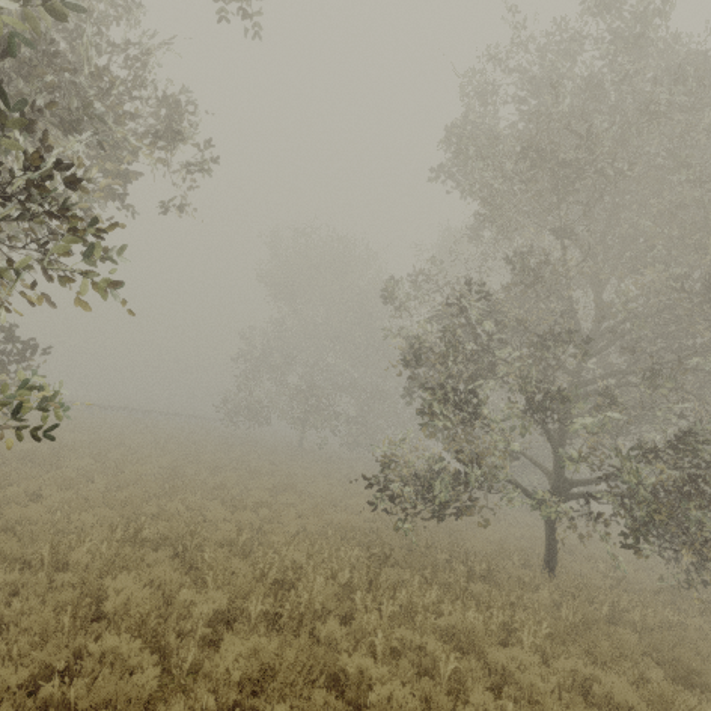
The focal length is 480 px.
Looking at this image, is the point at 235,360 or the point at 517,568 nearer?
the point at 517,568

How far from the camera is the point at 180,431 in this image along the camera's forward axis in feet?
106

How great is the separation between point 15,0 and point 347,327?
1172 inches

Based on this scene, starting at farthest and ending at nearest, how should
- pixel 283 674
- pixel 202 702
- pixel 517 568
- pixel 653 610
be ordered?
1. pixel 517 568
2. pixel 653 610
3. pixel 283 674
4. pixel 202 702

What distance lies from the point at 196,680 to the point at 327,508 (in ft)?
34.0

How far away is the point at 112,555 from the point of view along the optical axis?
24.8ft

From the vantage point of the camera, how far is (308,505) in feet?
48.2

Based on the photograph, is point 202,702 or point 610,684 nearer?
point 202,702

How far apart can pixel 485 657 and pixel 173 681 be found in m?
4.57

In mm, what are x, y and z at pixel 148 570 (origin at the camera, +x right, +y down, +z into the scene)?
(-3207, 3341, 7338)

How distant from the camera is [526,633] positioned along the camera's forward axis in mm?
7669

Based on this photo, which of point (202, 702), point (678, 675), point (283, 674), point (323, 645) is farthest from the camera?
point (678, 675)

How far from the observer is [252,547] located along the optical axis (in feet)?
35.5

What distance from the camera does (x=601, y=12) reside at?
10500mm

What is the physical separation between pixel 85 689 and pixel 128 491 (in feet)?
27.7

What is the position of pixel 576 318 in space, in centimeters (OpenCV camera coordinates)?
(611, -99, 1337)

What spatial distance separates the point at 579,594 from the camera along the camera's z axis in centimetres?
1025

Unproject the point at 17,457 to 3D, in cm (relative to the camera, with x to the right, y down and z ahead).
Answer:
(-1069, 325, 1514)

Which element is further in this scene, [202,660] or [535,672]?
[535,672]

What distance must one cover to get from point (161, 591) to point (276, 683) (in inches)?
110

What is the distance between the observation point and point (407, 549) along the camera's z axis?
1326cm

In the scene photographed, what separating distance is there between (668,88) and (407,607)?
1144 centimetres
